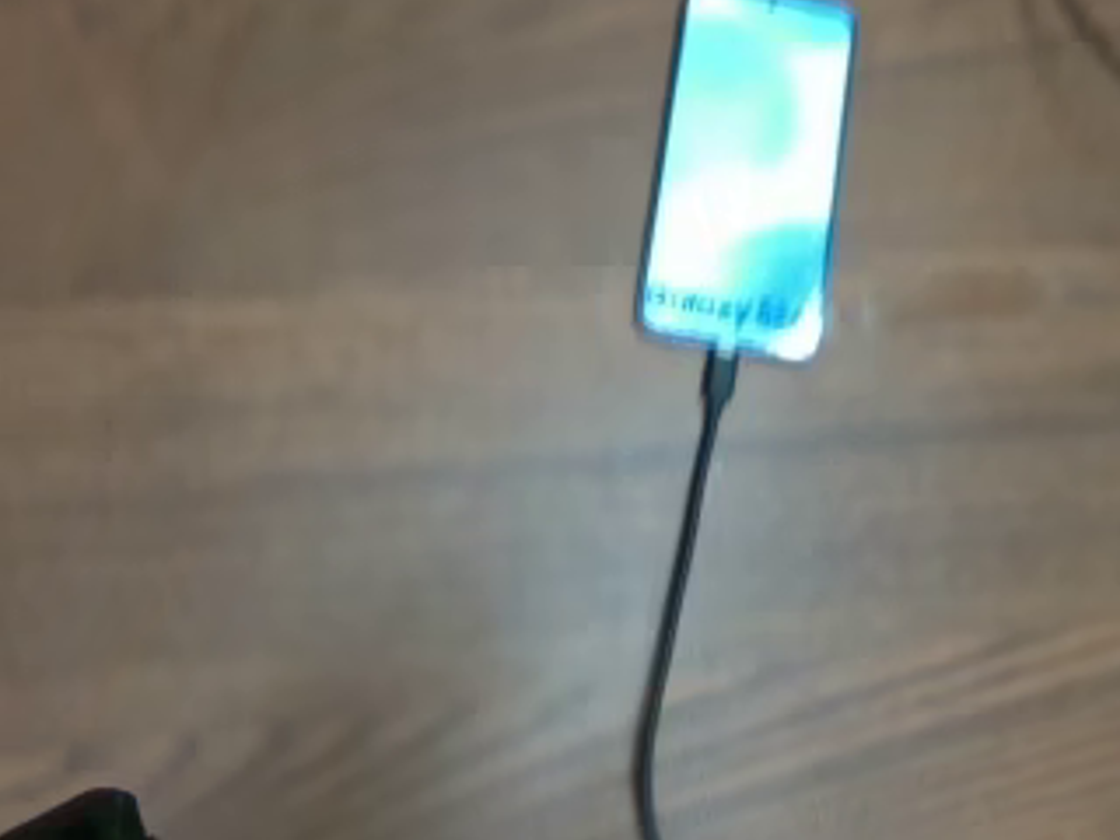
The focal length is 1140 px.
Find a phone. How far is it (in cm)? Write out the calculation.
Position in the image: (736, 274)
Edge pixels: (658, 153), (838, 179)
Size in pixels = sqrt((838 - 658)^2 + (179 - 153)^2) = 182 px
Actual size ≈ 7.6 cm
Depth = focal length * actual size / size in pixels = 1140 * 7.6 / 182 = 47.6 cm
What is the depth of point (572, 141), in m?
0.47
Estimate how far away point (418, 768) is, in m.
0.42
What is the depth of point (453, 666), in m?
0.43
